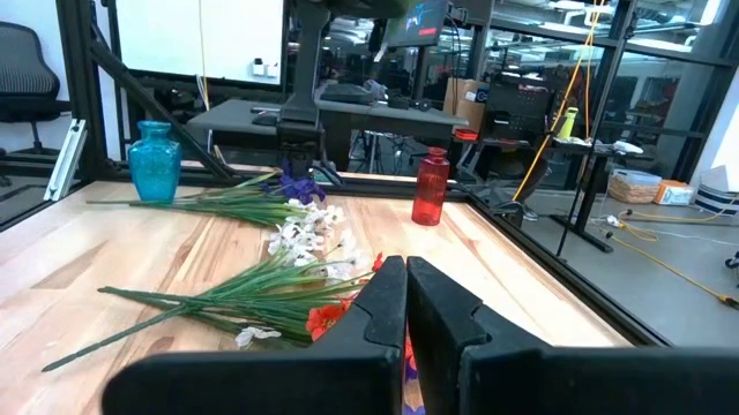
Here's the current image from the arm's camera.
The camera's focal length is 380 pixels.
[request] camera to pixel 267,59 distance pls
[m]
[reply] about 3.022 metres
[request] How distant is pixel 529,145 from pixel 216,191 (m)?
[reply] about 2.237 metres
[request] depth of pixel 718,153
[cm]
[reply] about 435.8 centimetres
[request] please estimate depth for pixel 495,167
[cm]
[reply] about 273.1 centimetres
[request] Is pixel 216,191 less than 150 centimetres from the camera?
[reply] yes
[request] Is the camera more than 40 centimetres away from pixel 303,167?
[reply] yes
